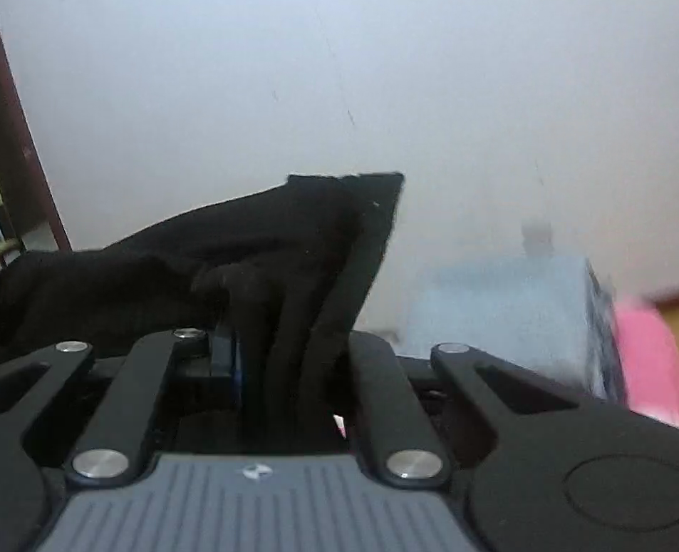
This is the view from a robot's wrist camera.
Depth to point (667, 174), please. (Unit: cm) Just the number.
116.3
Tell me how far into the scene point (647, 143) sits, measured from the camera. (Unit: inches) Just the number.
45.1
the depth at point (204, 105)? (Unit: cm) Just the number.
151.0
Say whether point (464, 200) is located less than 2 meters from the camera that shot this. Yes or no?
yes
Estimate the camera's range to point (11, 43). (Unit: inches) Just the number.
63.9
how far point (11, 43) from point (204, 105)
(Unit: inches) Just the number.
36.5
